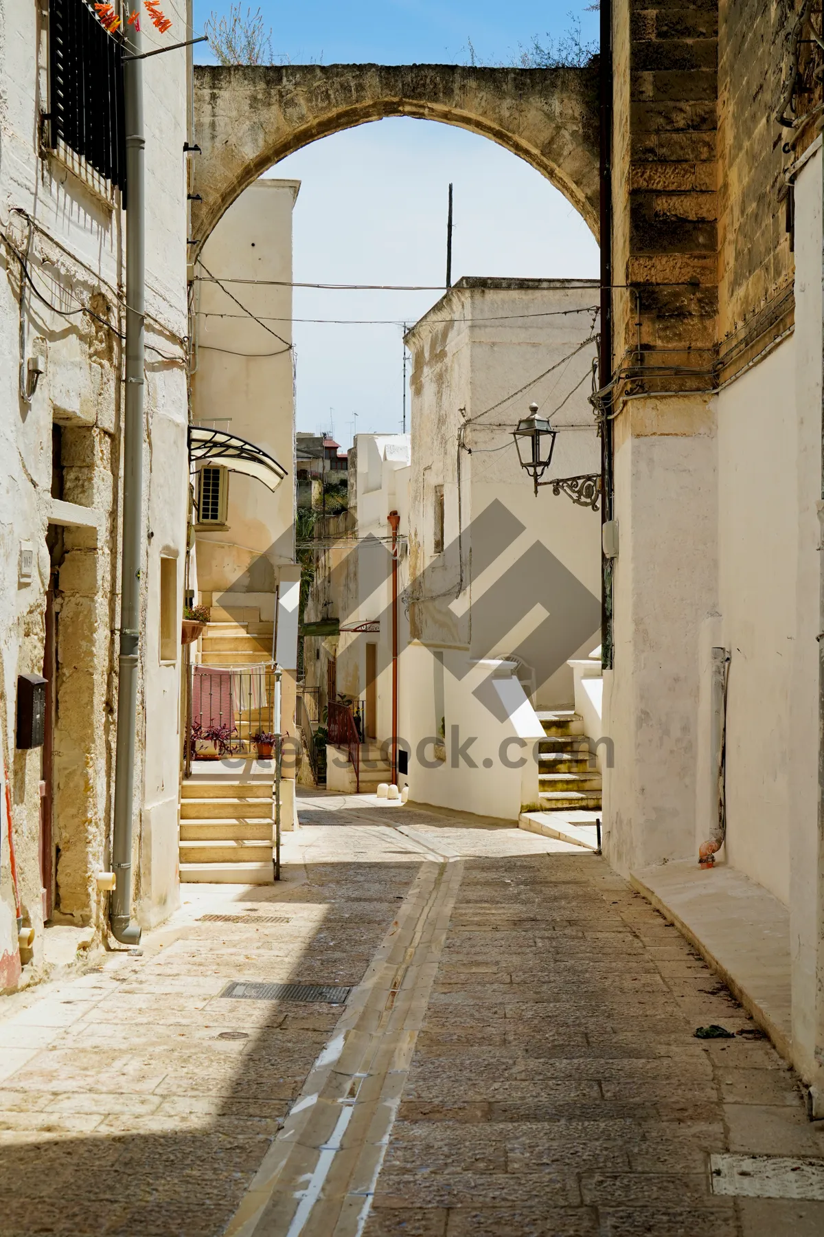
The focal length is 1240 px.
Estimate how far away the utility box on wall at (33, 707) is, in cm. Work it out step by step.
Endpoints: (32, 674), (29, 749)
Physical size ~ 36.4 cm
Size in the image = sqrt((32 - 29)**2 + (749 - 674)**2) = 75 px
Distance from the camera = focal length * physical size / size in the image = 1240 * 36.4 / 75 = 601.8 cm
